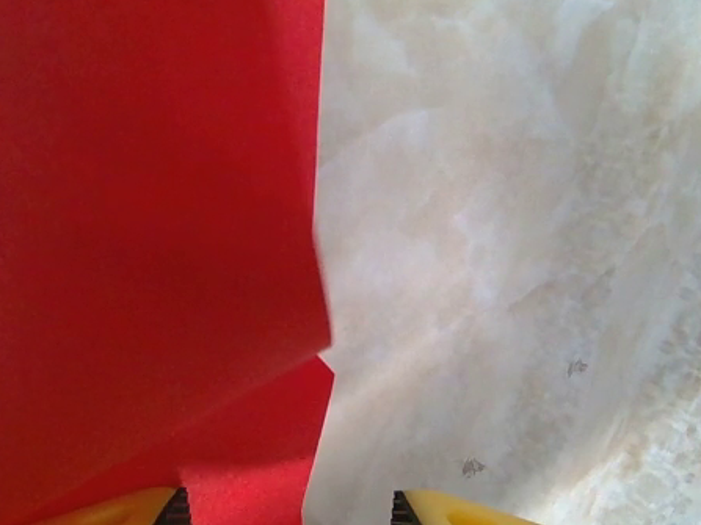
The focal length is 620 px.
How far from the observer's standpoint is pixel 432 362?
0.432ft

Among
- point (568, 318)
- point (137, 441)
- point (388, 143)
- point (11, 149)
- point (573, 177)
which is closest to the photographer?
point (11, 149)

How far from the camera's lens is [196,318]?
8.1 cm

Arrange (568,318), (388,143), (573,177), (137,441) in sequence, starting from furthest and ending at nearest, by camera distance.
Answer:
(568,318), (573,177), (388,143), (137,441)

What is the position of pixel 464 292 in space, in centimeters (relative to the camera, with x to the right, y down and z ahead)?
(2.4, 0.6, 13.3)

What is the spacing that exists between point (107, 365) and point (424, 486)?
0.096 m

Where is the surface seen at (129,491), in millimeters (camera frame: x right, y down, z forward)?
(-31, 32, 81)

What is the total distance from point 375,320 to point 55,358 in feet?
0.193

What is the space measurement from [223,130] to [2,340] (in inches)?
1.42

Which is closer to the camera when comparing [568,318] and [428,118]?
[428,118]

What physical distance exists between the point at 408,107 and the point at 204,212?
0.041 metres

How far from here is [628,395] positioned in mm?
246

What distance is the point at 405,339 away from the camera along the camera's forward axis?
0.122 metres

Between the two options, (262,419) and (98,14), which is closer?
(98,14)

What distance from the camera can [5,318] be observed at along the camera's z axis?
0.207ft

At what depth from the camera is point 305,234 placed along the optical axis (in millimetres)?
93

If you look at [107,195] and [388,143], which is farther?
[388,143]

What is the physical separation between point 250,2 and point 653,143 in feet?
0.474

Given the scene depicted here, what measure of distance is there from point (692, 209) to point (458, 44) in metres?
0.158

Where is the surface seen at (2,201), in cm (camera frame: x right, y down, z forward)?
(-3.6, -0.6, 6.0)

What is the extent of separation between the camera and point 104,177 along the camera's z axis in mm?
68

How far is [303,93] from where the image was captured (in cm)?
8.5

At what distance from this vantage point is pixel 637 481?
303 mm
